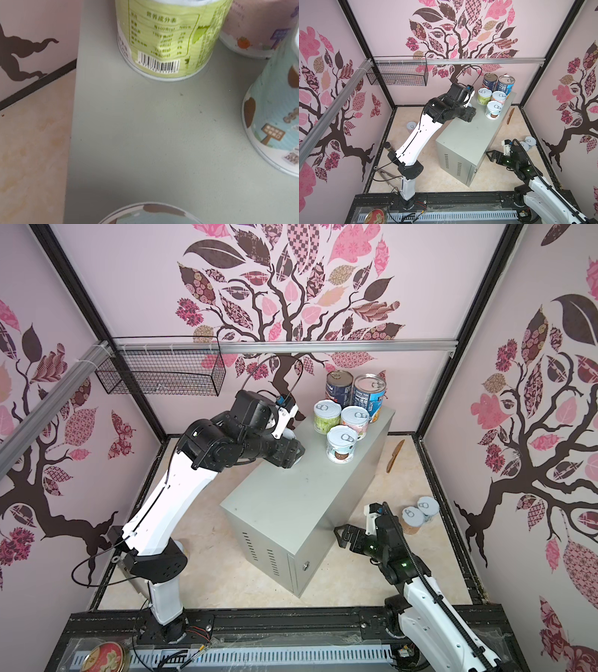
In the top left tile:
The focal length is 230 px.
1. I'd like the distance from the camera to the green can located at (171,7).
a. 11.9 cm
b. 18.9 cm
a.
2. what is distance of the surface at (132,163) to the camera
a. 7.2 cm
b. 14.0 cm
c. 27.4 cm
b.
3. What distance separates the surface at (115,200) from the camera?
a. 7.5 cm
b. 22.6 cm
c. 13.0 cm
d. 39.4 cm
c.
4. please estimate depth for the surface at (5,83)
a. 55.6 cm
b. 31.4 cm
a.
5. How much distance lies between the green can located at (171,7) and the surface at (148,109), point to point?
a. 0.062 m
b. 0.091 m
a.
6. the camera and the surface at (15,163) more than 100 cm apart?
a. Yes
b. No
b.
